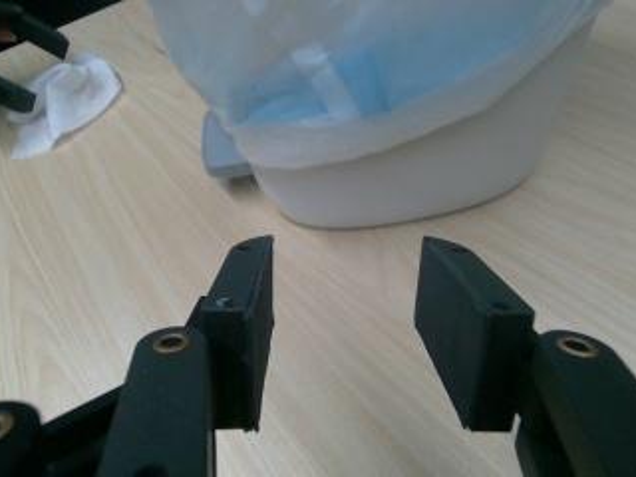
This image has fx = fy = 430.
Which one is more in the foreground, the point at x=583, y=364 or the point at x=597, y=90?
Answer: The point at x=583, y=364
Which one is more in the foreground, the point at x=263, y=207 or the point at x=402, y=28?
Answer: The point at x=402, y=28
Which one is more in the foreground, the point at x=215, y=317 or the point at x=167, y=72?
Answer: The point at x=215, y=317
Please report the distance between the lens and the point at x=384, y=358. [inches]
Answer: About 8.1 inches
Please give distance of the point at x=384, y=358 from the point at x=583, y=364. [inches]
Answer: About 5.8 inches
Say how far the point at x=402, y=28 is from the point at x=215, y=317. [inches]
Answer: About 4.9 inches
